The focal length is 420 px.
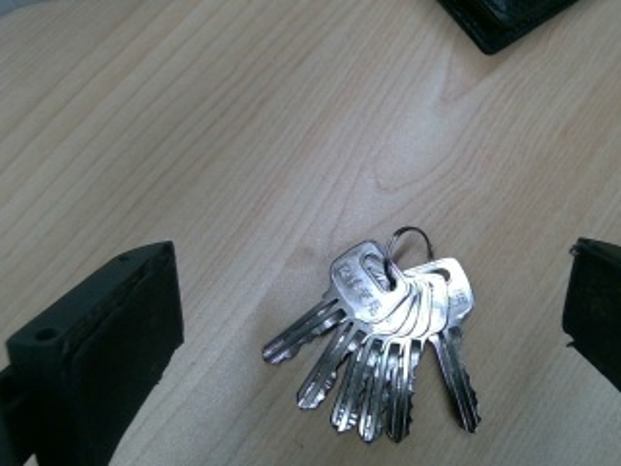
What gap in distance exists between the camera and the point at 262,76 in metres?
0.166

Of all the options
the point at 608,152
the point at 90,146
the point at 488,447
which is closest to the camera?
the point at 488,447

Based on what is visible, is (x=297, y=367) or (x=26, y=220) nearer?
(x=297, y=367)

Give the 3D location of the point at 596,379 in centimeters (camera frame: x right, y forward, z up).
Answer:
(8.8, 12.4, -4.5)

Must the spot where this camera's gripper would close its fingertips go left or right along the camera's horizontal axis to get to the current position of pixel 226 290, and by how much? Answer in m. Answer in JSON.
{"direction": "left", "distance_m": 0.043}

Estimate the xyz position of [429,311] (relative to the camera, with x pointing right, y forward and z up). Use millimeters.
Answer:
(38, 133, -25)

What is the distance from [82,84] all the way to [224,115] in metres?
0.062

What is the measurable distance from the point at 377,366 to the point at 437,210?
0.184ft

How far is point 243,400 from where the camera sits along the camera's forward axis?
13.4 centimetres

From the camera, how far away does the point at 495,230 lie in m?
0.140

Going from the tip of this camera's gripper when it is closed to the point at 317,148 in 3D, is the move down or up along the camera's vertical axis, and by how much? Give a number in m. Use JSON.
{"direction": "up", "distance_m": 0.039}

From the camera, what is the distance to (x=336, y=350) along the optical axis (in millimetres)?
134

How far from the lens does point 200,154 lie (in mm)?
159

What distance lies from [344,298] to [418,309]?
24mm

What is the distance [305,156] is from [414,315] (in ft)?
0.223

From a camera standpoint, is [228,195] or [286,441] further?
[228,195]

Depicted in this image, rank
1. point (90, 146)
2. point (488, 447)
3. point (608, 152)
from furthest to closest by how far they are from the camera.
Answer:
point (90, 146), point (608, 152), point (488, 447)

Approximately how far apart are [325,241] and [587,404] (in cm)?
9.5

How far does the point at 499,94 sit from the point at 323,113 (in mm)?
66

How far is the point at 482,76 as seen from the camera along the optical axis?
0.156 meters

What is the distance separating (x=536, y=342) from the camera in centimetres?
12.9

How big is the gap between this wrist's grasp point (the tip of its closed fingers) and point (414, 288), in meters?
0.032

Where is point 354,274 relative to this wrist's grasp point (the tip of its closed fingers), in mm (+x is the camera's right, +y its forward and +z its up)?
(0, 27, -6)

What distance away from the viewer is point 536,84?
153mm

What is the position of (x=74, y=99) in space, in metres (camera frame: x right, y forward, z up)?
(-0.094, 0.171, 0.053)

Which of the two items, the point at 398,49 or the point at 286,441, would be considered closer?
the point at 286,441

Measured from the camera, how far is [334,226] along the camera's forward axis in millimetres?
146
